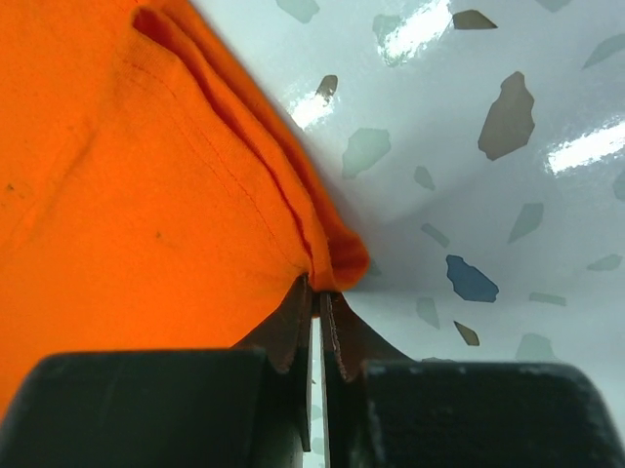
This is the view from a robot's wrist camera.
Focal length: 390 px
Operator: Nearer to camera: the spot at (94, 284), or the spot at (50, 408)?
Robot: The spot at (50, 408).
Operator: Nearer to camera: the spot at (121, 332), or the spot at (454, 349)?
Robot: The spot at (454, 349).
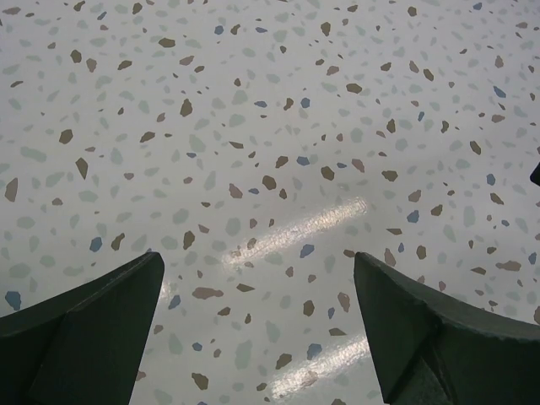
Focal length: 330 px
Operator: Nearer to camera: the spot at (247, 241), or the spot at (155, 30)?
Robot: The spot at (247, 241).
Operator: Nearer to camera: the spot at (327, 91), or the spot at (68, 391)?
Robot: The spot at (68, 391).
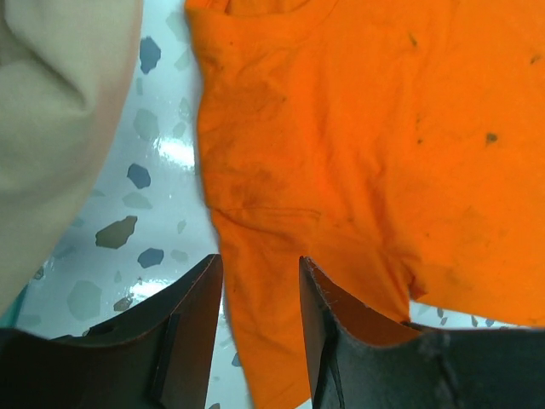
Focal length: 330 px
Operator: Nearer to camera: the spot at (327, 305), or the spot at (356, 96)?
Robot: The spot at (327, 305).
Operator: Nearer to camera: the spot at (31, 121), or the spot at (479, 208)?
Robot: The spot at (31, 121).
